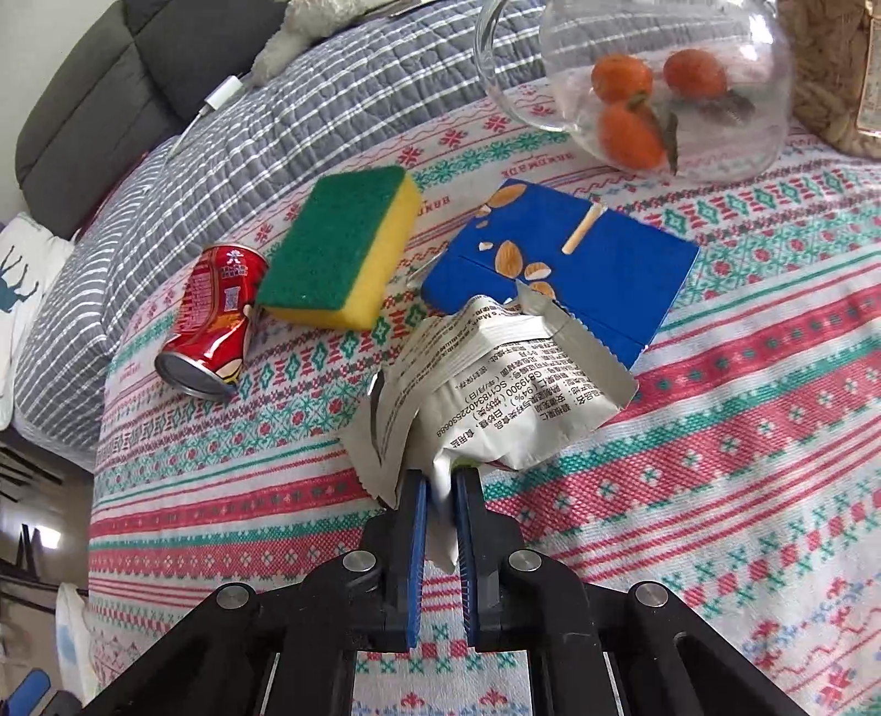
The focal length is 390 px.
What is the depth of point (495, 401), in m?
0.111
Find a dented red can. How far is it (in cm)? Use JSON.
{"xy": [212, 323], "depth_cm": 18.6}
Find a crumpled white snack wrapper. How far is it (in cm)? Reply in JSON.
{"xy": [496, 380], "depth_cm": 11.3}
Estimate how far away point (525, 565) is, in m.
0.074
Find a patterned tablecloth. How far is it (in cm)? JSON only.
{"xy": [716, 496], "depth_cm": 9.4}
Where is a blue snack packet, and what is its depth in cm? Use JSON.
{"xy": [595, 270], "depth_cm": 12.5}
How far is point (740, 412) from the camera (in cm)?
10.0
